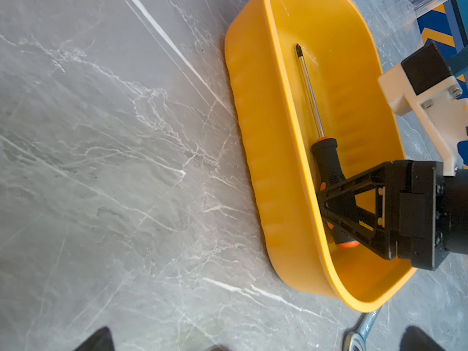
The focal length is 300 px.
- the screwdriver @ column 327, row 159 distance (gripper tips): 21.6 centimetres
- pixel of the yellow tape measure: Can't see any yellow tape measure
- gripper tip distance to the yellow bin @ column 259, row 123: 14.7 centimetres
